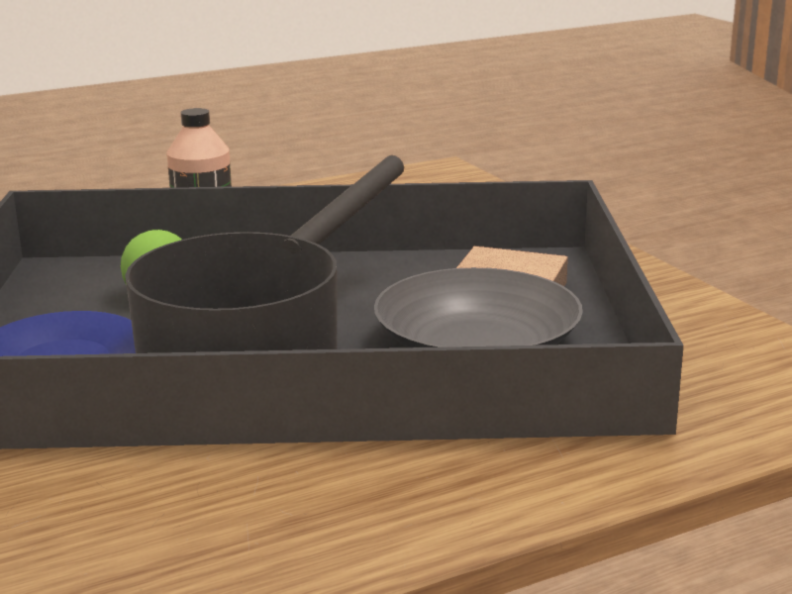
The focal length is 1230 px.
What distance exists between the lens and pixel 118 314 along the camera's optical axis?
1153 millimetres

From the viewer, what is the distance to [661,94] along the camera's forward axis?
5.314 metres

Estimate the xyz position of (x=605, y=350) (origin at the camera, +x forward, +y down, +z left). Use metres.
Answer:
(0.910, 0.040, -0.154)

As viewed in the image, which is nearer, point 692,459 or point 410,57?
point 692,459

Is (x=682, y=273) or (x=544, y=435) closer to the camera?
(x=544, y=435)

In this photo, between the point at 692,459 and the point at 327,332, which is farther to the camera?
the point at 327,332

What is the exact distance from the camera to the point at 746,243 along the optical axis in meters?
3.647

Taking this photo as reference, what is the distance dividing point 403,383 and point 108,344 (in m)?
0.305

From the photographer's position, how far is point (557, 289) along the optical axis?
3.628 feet

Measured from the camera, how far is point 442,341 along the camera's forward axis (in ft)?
3.547

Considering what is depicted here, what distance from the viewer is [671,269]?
124.7 cm

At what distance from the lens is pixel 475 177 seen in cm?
153.6

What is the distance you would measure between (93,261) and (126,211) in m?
0.063

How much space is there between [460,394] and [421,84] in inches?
186.07

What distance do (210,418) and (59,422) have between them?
112mm

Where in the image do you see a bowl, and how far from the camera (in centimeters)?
(477, 309), 113.1 centimeters

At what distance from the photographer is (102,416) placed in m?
0.922

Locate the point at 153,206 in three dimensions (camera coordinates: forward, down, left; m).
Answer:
(1.272, -0.093, 0.249)
